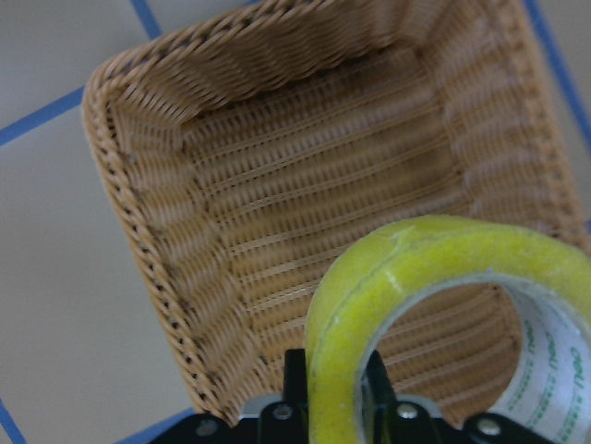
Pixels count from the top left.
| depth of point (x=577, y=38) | 29.2 centimetres |
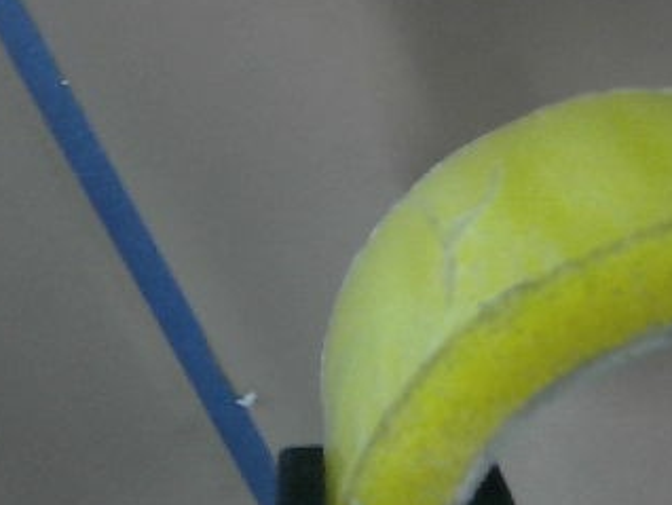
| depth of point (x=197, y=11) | 23.8 centimetres |
